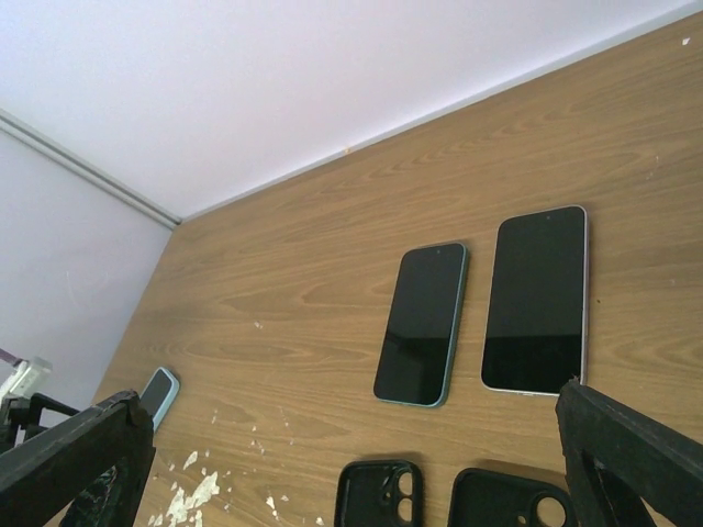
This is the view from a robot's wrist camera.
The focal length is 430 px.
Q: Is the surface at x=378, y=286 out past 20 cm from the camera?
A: Yes
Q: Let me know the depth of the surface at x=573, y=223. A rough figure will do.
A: 32 cm
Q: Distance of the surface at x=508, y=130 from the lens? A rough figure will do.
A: 43 cm
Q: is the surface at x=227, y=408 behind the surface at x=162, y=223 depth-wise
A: No
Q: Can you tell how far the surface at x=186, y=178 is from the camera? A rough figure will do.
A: 83 cm
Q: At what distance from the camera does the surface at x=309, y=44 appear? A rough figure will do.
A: 50 cm
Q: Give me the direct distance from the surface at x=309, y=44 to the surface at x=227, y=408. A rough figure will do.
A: 44 cm
